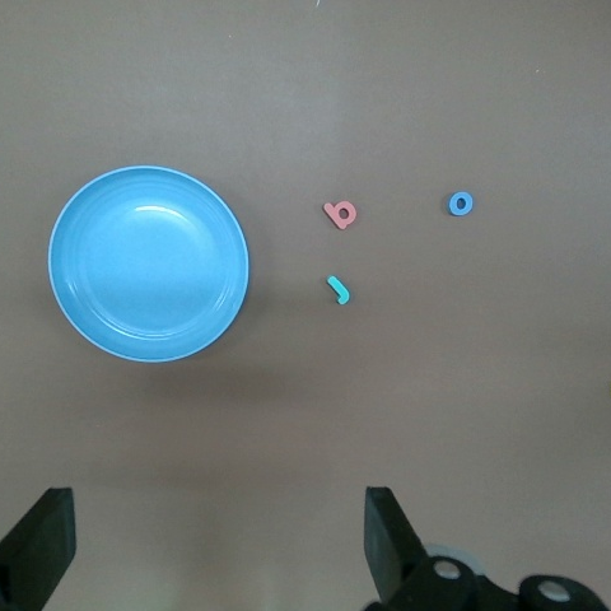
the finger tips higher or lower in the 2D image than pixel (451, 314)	lower
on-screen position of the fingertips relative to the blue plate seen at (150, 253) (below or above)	below
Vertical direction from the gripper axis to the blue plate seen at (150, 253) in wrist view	up
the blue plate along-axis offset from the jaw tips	35.4 centimetres
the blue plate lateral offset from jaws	left 9.5 centimetres
